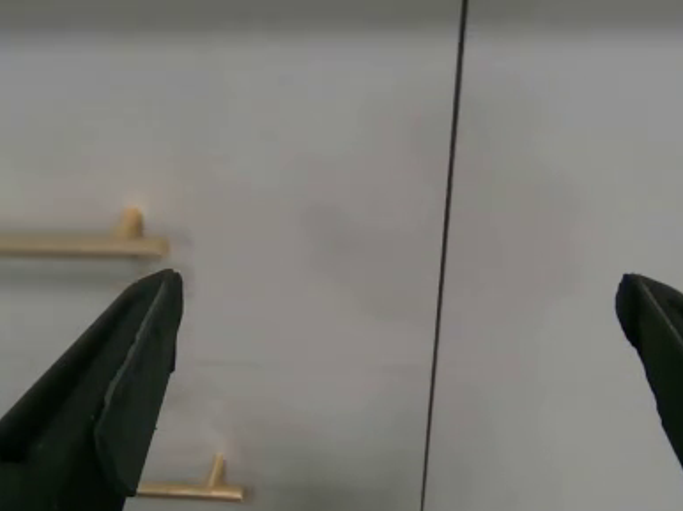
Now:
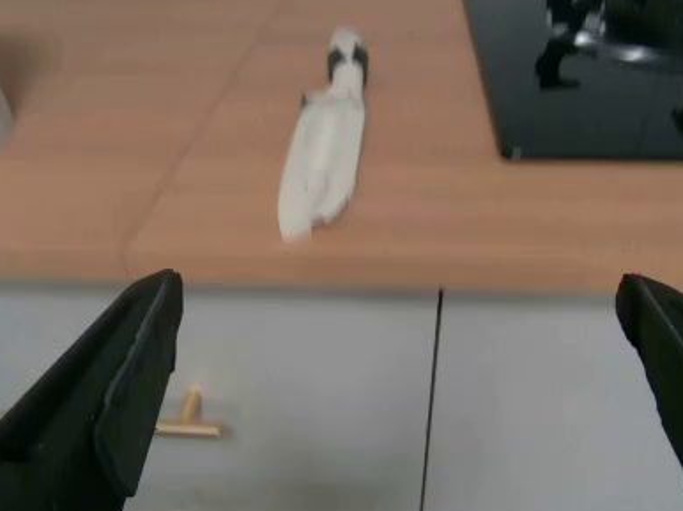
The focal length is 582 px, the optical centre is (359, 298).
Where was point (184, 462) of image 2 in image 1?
hidden
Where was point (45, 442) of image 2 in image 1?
on the gripper
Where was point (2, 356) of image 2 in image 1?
out of view
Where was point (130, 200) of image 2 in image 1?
out of view
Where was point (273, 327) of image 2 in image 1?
[224, 123]
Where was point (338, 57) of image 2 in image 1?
out of view
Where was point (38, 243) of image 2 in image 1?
out of view
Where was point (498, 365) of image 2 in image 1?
[547, 187]
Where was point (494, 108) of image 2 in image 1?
out of view
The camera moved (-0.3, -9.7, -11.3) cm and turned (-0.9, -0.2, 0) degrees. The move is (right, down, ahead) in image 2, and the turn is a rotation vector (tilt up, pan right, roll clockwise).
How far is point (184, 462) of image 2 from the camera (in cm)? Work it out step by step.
In image 1: hidden, so can't triangulate
Estimated depth ≈ 49.0 cm
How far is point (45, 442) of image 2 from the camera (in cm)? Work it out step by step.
In image 1: it moves with the camera, so can't triangulate
Estimated depth ≈ 7.8 cm
